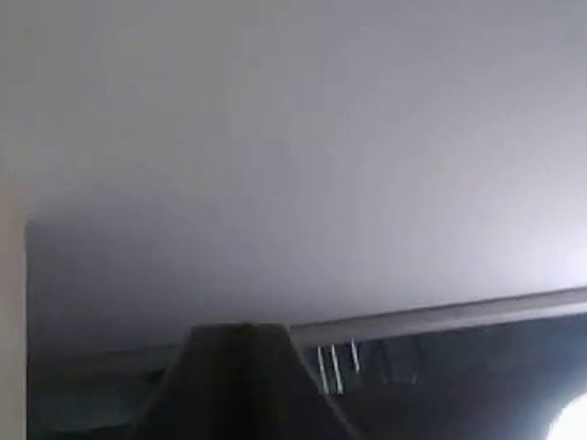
Operator: Out of point (204, 37) and point (313, 145), which one is the farther away? Reply in plain English.
Robot: point (313, 145)
Operator: Is point (324, 274) at less than 110 inches from the camera? Return a boolean.
Robot: True
Operator: Are the camera and point (540, 144) less than 20 inches apart? Return a boolean.
Robot: False
Operator: What is the distance between point (204, 37) and point (22, 373), measured point to point, in inches? Reply in plain English.
Robot: Close to 17.8 inches.
Operator: how far away is point (395, 151) from the camera in this shot
[inches] Reply in plain English.
Robot: Close to 36.7 inches.
